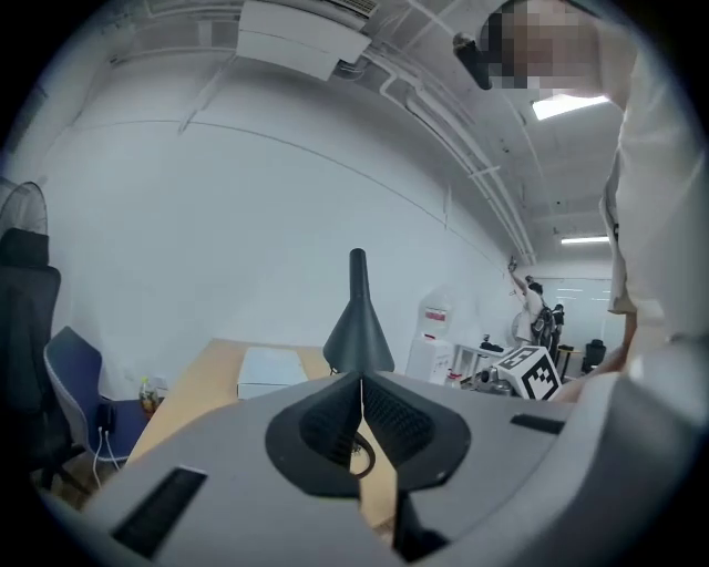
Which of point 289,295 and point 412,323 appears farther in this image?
point 412,323

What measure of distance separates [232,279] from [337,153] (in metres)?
1.201

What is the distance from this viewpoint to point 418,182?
61.48 inches

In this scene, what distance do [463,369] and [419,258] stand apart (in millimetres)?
2024

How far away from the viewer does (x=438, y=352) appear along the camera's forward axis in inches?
54.52

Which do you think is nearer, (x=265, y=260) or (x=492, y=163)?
(x=265, y=260)

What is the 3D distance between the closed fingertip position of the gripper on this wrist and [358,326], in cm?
19.2

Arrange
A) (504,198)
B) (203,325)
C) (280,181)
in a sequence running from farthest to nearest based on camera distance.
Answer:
(504,198) → (280,181) → (203,325)

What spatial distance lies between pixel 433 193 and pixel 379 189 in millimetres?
809

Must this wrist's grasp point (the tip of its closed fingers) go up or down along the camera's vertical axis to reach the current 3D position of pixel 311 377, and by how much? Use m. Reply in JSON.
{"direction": "down", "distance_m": 0.361}

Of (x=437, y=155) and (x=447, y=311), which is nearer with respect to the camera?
(x=447, y=311)

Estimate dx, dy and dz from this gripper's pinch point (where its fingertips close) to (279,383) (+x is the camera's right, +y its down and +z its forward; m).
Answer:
(-0.262, 0.270, 0.360)

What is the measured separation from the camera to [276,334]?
3.173ft

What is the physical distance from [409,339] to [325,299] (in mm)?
942

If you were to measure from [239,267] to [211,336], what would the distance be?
1.456ft

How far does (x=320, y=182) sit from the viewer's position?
3.530ft

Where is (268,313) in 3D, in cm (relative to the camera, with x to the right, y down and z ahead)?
(-54.3, 17.7, 94.3)

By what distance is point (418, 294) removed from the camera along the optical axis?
1.573 metres

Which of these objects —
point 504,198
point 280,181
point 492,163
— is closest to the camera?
point 280,181

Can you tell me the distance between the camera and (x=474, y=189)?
224.4 centimetres

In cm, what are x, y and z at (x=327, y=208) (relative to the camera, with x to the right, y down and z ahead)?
(-21.3, -53.9, 110.8)

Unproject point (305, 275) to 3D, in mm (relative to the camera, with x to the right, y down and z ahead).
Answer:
(-339, -64, 1053)

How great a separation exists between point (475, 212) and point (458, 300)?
1.508 metres

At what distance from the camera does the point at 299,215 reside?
3.345 ft

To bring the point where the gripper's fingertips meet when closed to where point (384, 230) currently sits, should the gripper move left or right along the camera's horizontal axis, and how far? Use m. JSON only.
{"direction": "right", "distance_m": 0.221}

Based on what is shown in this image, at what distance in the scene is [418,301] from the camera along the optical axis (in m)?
1.578

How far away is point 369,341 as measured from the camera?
0.931 ft
